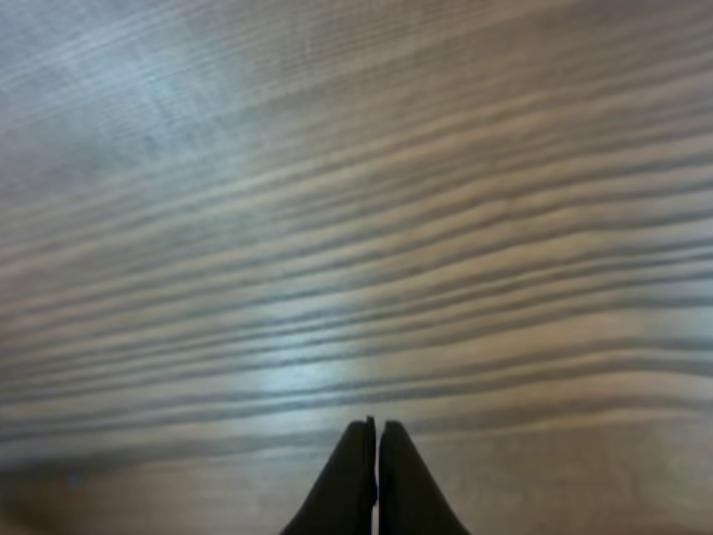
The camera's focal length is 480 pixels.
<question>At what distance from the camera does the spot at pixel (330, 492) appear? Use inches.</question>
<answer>2.5</answer>
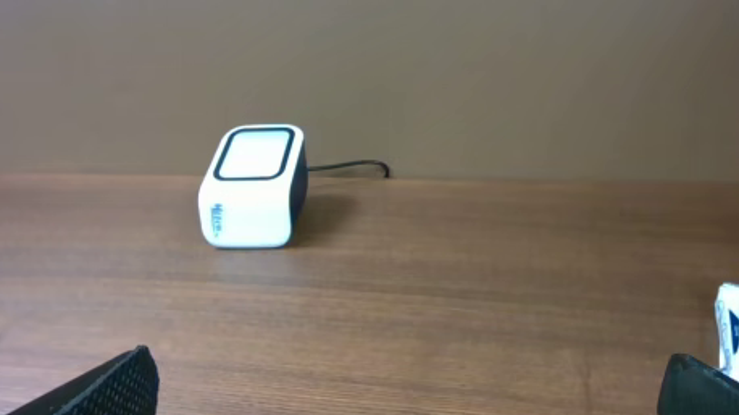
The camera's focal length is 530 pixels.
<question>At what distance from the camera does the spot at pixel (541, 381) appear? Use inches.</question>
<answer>13.4</answer>
